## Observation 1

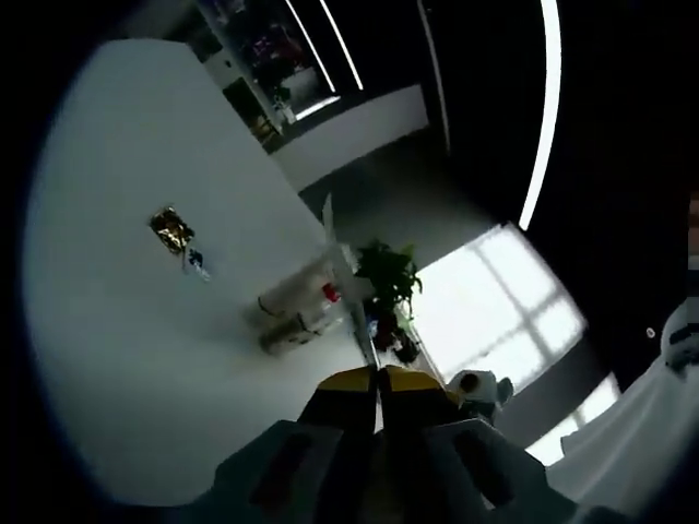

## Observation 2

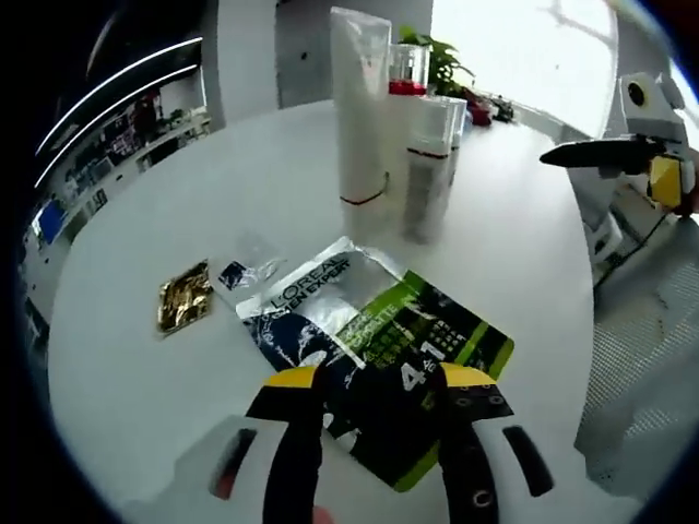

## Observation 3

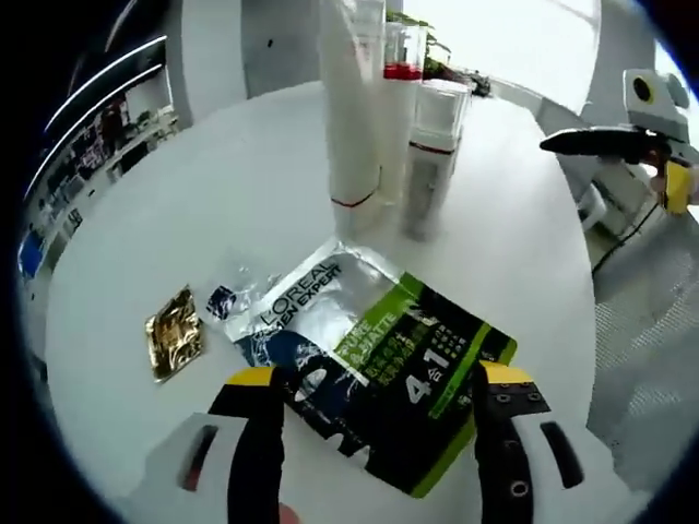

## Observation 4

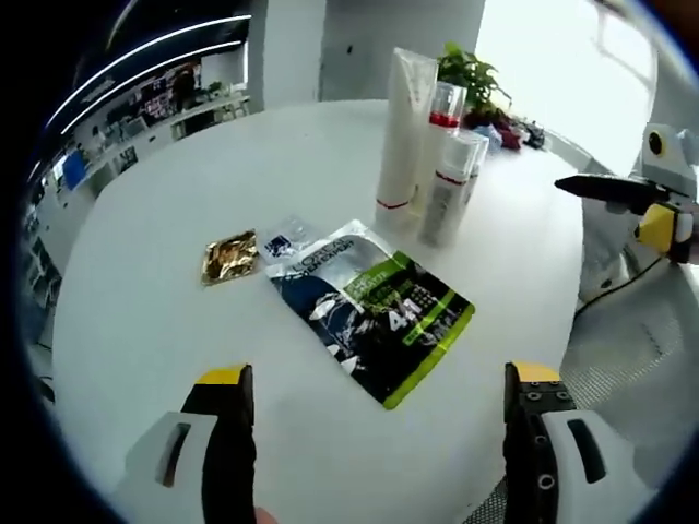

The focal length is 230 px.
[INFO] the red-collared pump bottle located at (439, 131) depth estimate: 0.20 metres
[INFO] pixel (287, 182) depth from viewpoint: 0.32 metres
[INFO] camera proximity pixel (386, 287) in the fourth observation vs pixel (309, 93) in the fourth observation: pixel (386, 287) in the fourth observation
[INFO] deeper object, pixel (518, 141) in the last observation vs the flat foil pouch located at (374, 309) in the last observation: pixel (518, 141) in the last observation
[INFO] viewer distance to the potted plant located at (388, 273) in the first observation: 1.06 metres
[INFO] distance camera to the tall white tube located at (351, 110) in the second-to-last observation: 0.11 metres
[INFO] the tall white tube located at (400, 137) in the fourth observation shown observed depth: 0.18 metres
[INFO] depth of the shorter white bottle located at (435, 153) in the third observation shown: 0.12 metres
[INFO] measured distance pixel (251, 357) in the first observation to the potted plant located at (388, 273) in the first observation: 0.83 metres
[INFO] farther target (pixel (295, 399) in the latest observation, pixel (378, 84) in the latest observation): pixel (378, 84) in the latest observation
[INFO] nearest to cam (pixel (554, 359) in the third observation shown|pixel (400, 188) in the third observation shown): pixel (554, 359) in the third observation shown
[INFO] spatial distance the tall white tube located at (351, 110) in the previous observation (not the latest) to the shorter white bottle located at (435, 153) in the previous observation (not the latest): 0.06 metres
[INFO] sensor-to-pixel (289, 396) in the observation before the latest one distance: 0.11 metres
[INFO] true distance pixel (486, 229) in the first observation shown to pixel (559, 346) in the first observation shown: 1.64 metres
